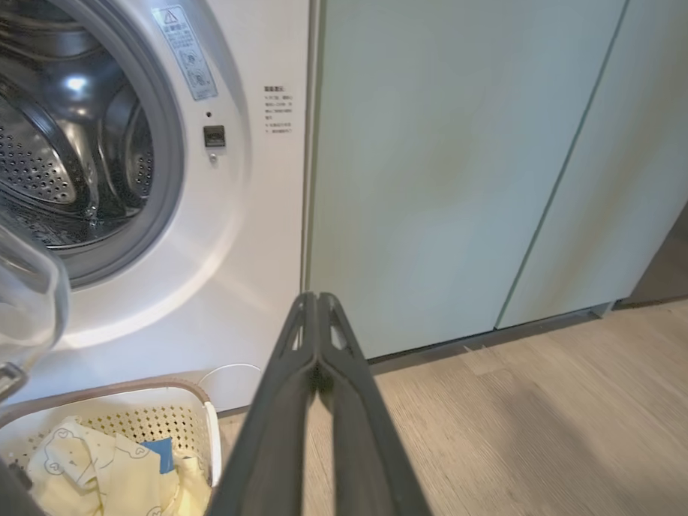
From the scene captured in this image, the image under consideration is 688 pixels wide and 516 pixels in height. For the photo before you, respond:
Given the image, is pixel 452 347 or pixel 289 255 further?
pixel 452 347

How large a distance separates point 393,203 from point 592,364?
27.83 inches

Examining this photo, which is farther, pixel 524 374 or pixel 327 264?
pixel 524 374

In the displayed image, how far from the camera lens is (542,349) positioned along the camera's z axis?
901 millimetres

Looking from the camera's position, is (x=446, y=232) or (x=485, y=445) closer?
(x=446, y=232)

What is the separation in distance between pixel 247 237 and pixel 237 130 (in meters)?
0.13

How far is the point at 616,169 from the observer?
65.5cm

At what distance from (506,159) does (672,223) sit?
588mm

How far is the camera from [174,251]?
437mm

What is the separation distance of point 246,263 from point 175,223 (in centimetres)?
9.9

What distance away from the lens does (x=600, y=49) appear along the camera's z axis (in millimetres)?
493

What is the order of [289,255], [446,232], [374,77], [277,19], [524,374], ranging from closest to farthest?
[277,19] → [374,77] → [289,255] → [446,232] → [524,374]

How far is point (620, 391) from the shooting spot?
0.82 meters

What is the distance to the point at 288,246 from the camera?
1.558 ft

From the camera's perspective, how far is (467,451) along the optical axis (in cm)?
65.3

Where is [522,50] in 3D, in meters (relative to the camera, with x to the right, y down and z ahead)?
(0.215, -0.251, 0.449)

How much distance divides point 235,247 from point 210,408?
0.22 m

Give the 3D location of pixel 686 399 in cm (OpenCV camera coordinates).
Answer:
(74.2, 30.6, 81.9)

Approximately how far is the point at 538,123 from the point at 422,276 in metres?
0.28

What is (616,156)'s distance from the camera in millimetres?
634

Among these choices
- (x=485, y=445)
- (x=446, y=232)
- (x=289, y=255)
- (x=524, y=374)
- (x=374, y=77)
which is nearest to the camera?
(x=374, y=77)

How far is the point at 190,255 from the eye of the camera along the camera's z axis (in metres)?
0.45

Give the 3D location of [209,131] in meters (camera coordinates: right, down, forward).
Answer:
(-0.141, -0.132, 0.375)
